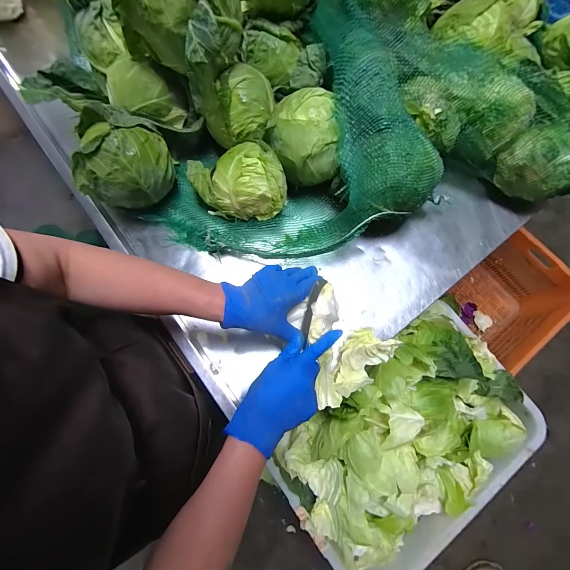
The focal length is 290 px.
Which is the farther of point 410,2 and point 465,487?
point 465,487

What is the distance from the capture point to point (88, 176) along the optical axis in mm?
483

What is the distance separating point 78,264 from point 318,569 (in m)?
1.63

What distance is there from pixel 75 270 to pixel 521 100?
0.74 meters

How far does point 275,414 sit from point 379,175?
0.40 meters

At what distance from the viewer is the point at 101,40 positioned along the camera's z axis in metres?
0.54

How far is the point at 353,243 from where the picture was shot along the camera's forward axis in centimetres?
60.2

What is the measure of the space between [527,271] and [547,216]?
2.739ft

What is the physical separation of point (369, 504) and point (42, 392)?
2.194ft

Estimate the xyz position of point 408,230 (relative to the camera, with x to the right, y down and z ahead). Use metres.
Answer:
(0.263, -0.116, 0.611)

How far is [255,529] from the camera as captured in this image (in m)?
1.23

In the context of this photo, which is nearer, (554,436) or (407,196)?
(407,196)

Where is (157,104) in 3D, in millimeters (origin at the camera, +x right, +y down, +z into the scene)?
(-237, -336, 535)

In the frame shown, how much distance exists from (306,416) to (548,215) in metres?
2.23

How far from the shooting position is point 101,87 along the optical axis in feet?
1.92

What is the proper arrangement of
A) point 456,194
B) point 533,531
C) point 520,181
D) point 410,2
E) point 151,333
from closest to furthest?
1. point 151,333
2. point 410,2
3. point 520,181
4. point 456,194
5. point 533,531

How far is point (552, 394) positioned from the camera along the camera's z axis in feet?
4.64

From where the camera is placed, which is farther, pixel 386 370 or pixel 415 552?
pixel 415 552

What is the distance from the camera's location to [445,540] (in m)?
0.67

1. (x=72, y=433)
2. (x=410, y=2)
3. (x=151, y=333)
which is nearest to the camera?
(x=72, y=433)

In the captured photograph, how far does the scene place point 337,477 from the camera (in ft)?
2.12

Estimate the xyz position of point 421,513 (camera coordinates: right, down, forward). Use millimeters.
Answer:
(340, 569, 717)

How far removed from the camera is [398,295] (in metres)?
0.58
